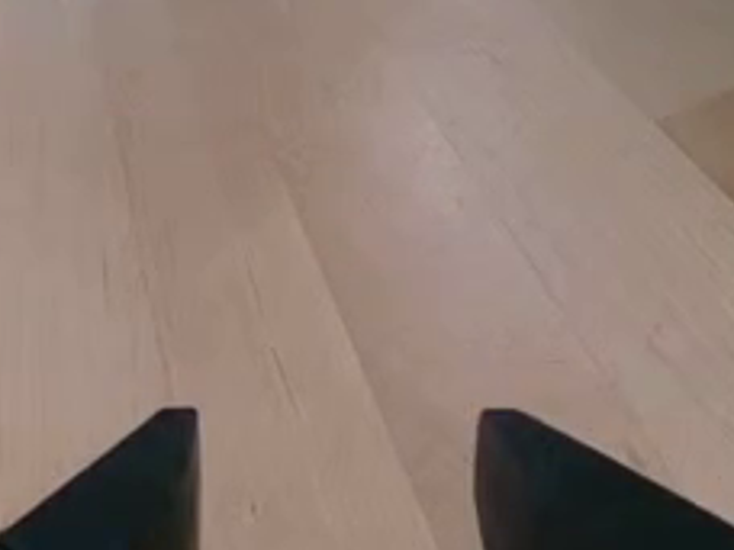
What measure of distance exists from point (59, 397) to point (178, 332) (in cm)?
3.6

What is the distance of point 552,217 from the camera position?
0.26 metres

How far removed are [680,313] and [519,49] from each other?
115mm

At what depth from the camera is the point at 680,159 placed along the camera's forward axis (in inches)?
10.44

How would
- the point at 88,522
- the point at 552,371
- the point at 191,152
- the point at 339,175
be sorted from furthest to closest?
the point at 191,152 → the point at 339,175 → the point at 552,371 → the point at 88,522

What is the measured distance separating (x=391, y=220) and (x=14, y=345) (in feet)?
0.37

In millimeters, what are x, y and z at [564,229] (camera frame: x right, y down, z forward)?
(47, -11, 260)

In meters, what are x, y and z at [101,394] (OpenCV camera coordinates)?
(-0.069, 0.031, 0.265)

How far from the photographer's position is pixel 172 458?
8.8cm

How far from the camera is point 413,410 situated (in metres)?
0.23

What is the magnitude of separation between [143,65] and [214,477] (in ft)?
0.64

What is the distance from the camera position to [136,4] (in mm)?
417

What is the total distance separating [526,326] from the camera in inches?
9.51

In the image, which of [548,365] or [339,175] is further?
[339,175]

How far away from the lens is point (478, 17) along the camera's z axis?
0.34 meters

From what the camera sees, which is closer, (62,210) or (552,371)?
(552,371)

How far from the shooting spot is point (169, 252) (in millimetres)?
299

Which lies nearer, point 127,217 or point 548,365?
point 548,365

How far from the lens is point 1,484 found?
0.828ft

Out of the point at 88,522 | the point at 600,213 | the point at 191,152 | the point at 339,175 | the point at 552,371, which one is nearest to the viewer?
the point at 88,522

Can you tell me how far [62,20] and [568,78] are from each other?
230 mm

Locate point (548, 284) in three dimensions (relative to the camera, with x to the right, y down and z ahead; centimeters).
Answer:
(4.1, 0.2, 24.8)

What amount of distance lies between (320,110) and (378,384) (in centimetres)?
11.5
